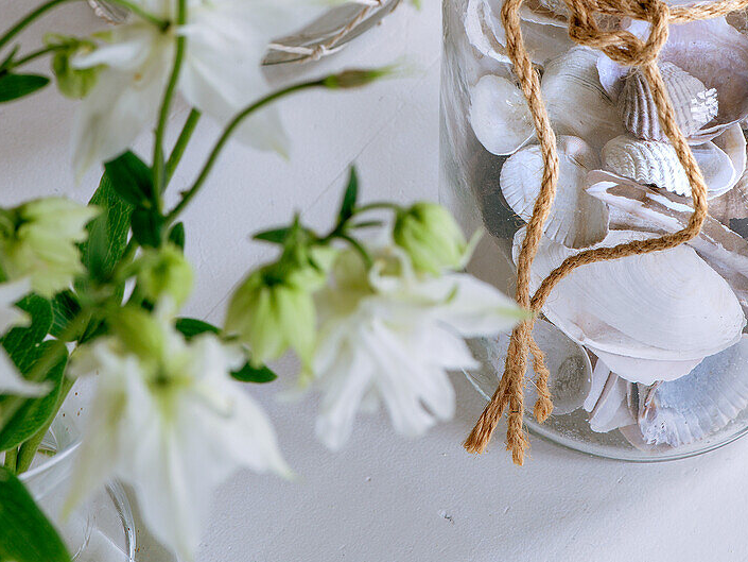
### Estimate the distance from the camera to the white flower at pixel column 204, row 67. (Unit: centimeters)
Somewhere near 35.5 cm.

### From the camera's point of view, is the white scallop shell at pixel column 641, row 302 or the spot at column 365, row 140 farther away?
The spot at column 365, row 140 is farther.

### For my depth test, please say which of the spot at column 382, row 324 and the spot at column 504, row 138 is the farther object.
Probably the spot at column 504, row 138.

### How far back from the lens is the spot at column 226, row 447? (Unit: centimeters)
Its depth is about 33.4 cm.

